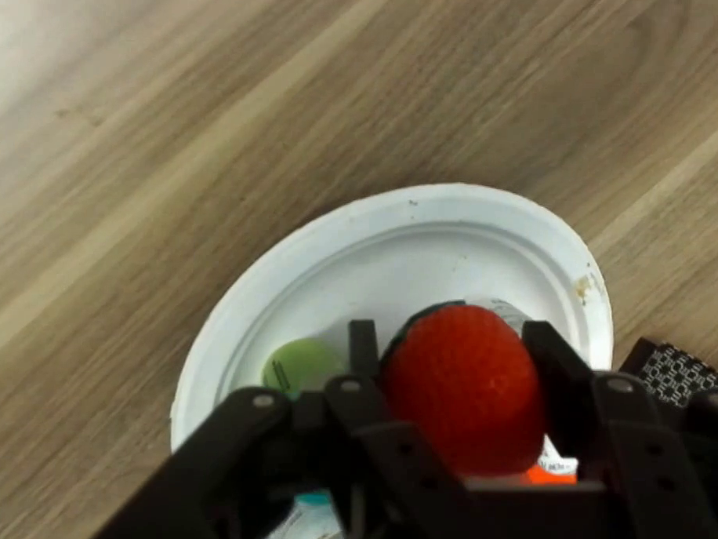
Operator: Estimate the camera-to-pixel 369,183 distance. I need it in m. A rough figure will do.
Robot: ~0.25 m
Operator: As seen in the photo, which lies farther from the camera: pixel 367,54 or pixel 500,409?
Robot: pixel 367,54
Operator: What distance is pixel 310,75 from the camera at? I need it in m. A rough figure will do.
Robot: ~0.22 m
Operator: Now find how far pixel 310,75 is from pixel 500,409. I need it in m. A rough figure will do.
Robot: ~0.15 m
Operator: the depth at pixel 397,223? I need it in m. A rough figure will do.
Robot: ~0.23 m
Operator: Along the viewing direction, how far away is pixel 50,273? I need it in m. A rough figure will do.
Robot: ~0.22 m
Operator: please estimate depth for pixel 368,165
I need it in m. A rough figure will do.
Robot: ~0.24 m
